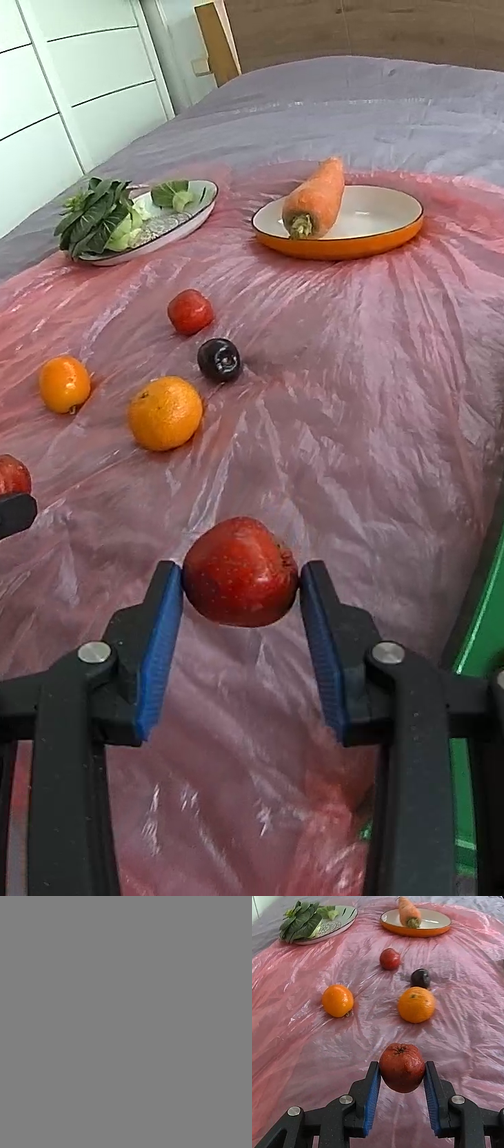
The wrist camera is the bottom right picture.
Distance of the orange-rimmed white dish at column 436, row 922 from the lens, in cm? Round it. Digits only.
38
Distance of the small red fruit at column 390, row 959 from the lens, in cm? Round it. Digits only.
25
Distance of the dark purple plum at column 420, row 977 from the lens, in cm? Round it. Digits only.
24
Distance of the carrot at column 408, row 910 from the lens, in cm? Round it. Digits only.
33
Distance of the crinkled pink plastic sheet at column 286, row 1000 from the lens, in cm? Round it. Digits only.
21
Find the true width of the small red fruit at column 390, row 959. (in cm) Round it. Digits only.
3
